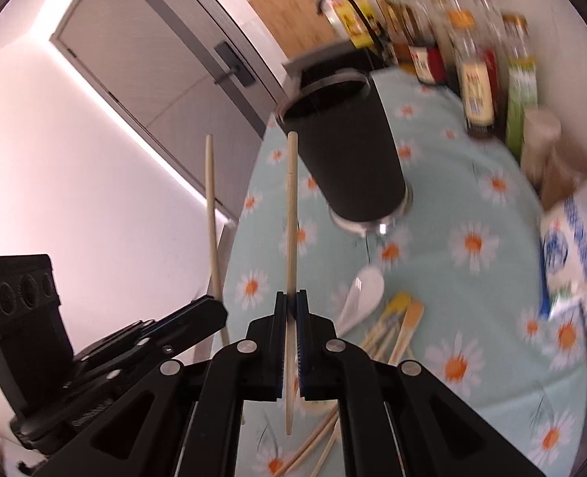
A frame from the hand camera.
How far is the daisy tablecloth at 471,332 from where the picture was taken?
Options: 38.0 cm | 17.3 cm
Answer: 17.3 cm
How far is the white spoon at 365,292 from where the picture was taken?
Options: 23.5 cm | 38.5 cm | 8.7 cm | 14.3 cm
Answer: 23.5 cm
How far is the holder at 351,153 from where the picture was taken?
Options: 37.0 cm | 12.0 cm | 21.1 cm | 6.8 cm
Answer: 21.1 cm
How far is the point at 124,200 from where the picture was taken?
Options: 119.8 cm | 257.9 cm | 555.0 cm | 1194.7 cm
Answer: 119.8 cm
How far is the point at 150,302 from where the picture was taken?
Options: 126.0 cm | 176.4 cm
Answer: 126.0 cm
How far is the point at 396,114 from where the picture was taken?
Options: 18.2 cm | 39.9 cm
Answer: 39.9 cm
